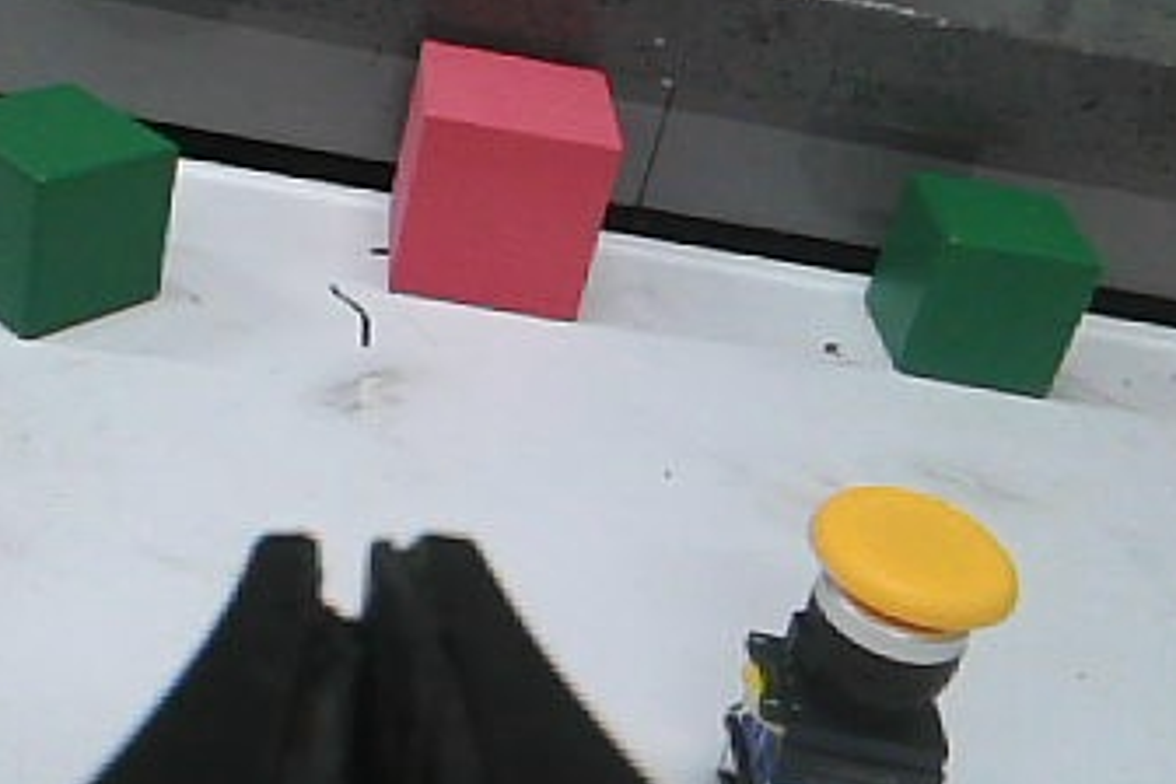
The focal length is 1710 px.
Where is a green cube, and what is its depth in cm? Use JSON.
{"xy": [50, 187], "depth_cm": 44.0}
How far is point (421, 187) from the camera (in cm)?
50.2
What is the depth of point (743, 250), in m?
0.593
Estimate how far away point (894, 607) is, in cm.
30.9
